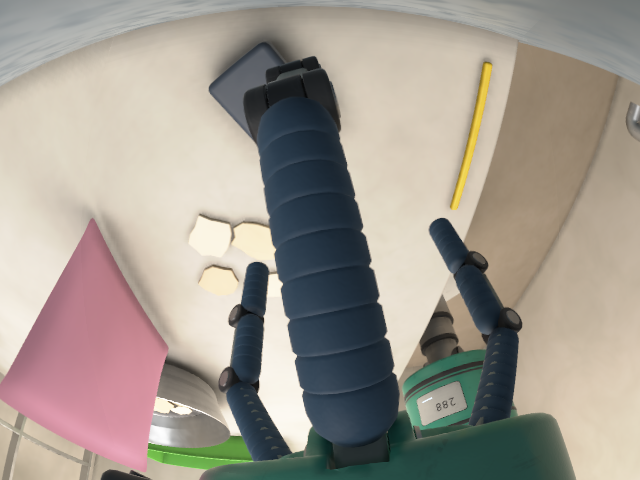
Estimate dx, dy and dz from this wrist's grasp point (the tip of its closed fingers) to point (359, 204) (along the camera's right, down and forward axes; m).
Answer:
(0.045, -0.028, 0.241)

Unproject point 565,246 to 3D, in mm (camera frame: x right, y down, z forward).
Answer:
(1590, 42, 1523)

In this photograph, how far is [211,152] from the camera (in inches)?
13.72

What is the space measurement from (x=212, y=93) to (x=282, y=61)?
7.8 cm

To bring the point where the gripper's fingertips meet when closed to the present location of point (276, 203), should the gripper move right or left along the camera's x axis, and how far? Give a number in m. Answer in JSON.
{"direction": "left", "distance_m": 0.016}

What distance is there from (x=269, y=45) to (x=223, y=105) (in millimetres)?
77

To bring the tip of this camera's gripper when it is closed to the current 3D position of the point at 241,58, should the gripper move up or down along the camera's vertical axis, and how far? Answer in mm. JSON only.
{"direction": "up", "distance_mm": 156}

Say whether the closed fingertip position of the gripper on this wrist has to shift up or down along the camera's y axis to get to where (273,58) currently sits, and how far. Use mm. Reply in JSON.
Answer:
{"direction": "up", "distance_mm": 153}

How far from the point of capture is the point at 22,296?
50.6 centimetres

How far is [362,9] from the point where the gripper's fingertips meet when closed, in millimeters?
235

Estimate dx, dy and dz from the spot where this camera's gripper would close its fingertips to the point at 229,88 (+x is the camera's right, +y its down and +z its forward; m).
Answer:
(-0.100, -0.130, 0.095)

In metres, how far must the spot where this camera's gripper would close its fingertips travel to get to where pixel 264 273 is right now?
0.065

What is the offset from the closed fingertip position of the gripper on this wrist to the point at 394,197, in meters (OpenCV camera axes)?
(0.095, -0.038, 0.237)

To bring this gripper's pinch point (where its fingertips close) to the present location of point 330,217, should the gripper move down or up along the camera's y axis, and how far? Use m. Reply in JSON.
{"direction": "down", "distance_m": 0.018}

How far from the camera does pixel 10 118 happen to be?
256 mm

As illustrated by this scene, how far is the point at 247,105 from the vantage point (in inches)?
2.15

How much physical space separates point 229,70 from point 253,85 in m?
0.029

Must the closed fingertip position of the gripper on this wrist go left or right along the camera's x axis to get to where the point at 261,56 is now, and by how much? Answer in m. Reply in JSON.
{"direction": "left", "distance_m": 0.065}

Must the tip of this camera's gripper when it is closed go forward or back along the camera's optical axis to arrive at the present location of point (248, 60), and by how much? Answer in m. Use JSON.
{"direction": "forward", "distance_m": 0.078}

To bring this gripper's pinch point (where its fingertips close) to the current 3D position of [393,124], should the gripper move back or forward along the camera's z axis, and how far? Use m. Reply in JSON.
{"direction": "forward", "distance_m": 0.167}
